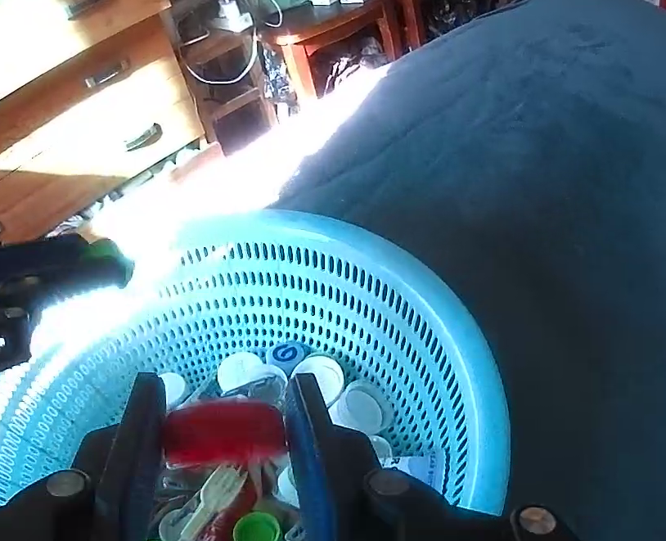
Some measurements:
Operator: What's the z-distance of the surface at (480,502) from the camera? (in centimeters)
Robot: 21.3
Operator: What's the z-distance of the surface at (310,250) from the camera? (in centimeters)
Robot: 36.4
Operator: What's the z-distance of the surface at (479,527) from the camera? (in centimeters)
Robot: 7.7
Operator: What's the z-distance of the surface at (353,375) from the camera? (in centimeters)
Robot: 37.9
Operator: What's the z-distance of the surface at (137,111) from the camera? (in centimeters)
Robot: 108.0
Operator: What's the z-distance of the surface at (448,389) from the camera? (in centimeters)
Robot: 28.8
